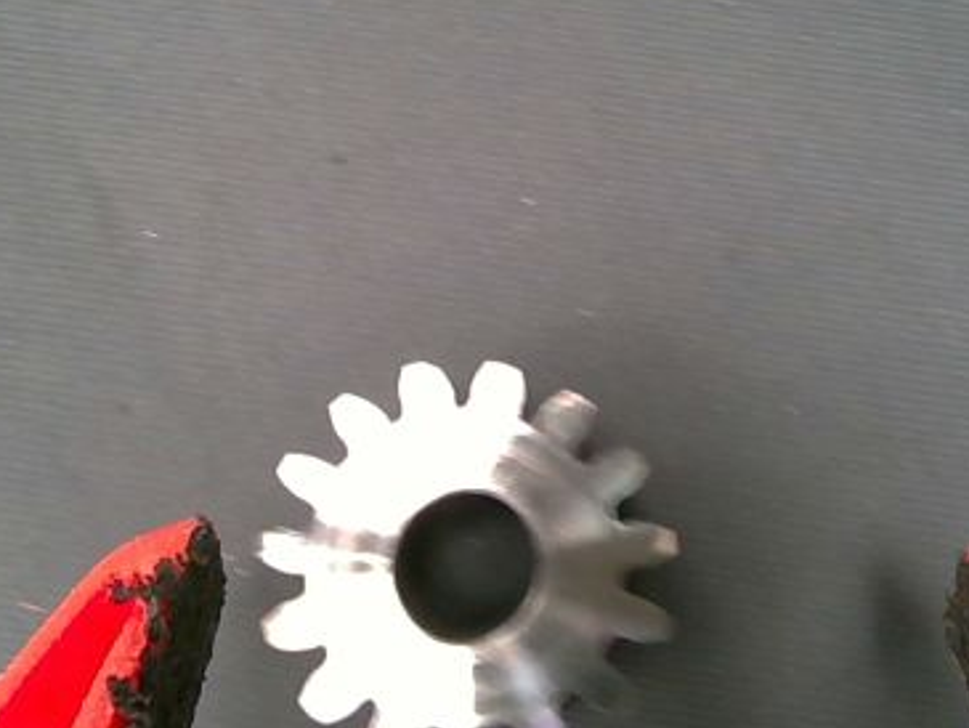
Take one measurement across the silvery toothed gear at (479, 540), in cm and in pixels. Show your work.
Physical size ≈ 4.1 cm
Endpoints: (342, 719), (587, 402)
Size in pixels = √((587 - 342)² + (719 - 402)²) = 401 px
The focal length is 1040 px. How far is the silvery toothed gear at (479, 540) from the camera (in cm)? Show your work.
Depth = focal length × physical size / size in pixels = 1040 × 4.1 / 401 = 10.6 cm
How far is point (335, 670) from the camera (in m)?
0.104
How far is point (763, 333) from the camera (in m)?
0.130
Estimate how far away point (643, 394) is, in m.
0.129
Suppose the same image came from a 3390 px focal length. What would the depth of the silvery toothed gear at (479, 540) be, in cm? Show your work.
Depth = focal length × physical size / size in pixels = 3390 × 4.1 / 401 = 34.7 cm
